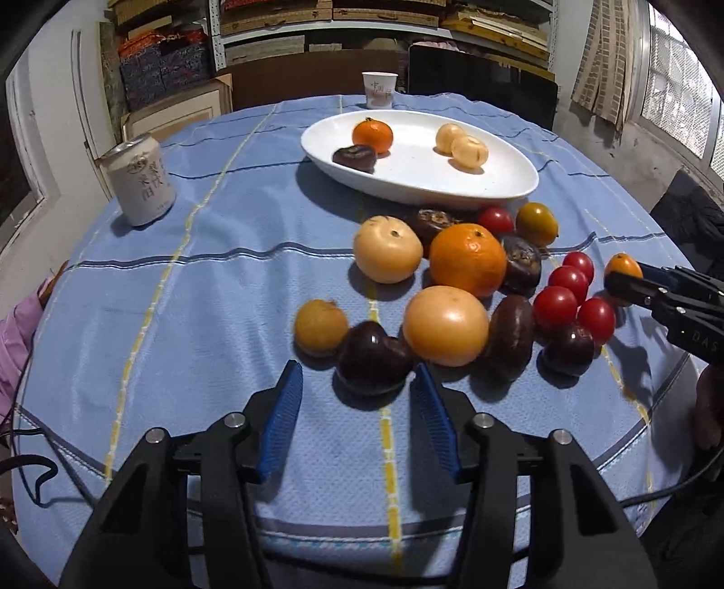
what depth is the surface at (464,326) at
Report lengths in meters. It's about 0.119 m away.
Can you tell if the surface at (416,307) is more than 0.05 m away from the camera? yes
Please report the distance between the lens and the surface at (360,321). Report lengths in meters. The depth is 0.152 m.
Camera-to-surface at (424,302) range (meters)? Roughly 0.128 m from the viewpoint.
